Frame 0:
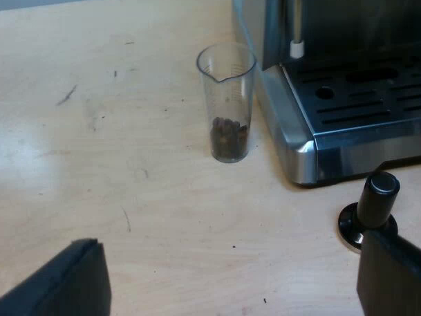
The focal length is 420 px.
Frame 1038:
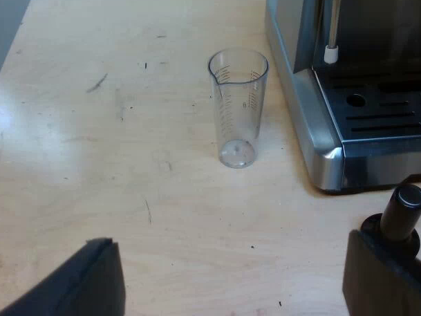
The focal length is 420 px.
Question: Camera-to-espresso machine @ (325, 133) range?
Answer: 38.3 cm

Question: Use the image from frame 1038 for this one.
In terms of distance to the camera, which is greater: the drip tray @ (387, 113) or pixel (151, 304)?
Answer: The drip tray @ (387, 113)

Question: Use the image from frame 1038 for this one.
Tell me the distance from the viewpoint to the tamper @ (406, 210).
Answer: 31.1 cm

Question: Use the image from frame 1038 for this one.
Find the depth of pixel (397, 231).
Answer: 33.0 cm

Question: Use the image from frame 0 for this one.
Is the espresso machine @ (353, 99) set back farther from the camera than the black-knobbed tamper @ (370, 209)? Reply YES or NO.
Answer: YES

